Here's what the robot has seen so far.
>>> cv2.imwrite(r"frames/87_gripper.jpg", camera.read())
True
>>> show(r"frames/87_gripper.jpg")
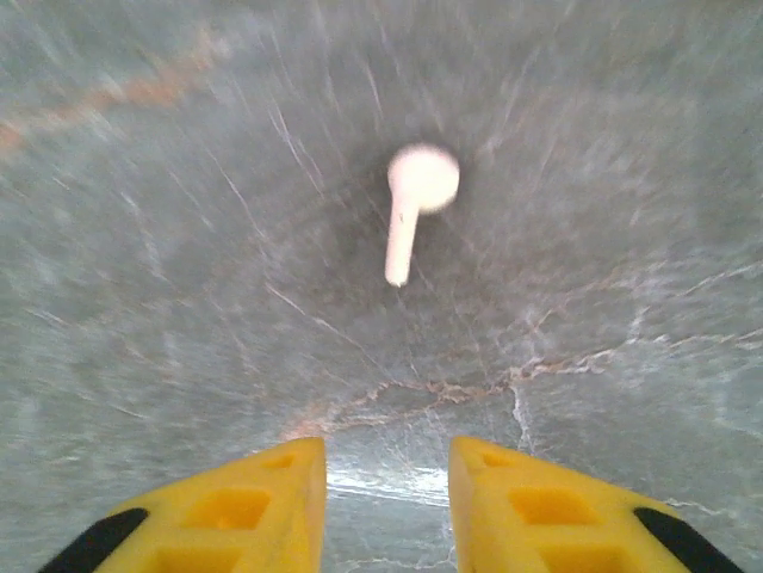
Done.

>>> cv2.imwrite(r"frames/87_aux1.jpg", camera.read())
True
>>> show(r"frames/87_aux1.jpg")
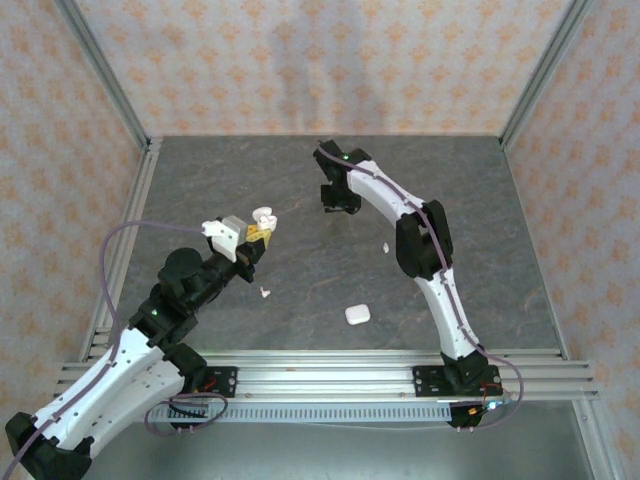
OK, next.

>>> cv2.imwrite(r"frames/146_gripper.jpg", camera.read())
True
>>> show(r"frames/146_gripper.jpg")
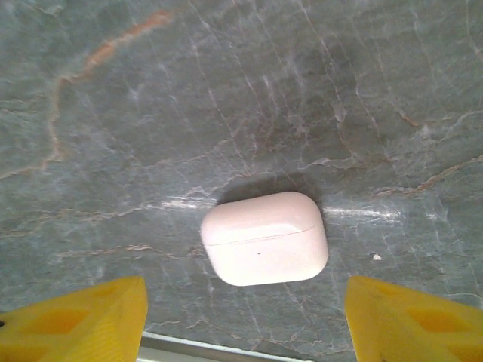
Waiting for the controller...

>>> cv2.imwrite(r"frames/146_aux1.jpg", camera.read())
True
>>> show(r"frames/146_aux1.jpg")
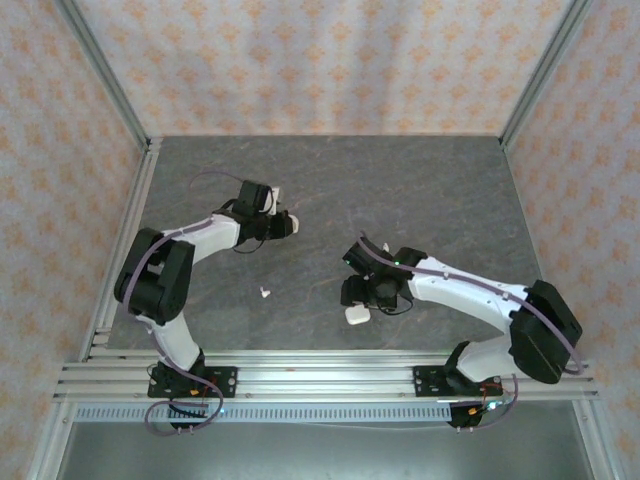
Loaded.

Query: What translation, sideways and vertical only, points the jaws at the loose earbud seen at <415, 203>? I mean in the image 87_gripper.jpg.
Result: Right 0.6 cm, up 4.1 cm
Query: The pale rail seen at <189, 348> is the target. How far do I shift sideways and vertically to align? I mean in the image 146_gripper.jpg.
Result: Left 3.8 cm, down 11.7 cm
